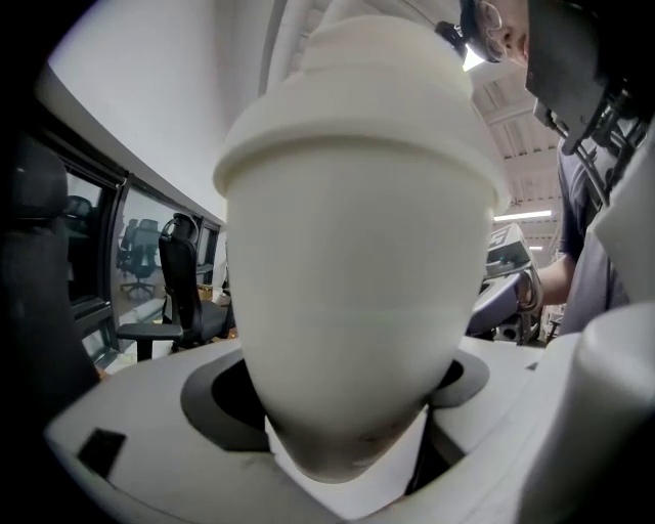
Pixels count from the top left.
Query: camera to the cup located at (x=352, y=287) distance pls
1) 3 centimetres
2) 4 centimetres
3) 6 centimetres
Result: 3
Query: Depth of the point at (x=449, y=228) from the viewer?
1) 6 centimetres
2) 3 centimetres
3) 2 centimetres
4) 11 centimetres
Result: 1
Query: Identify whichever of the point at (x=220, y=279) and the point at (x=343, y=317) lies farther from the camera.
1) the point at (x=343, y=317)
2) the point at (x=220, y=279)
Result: 2
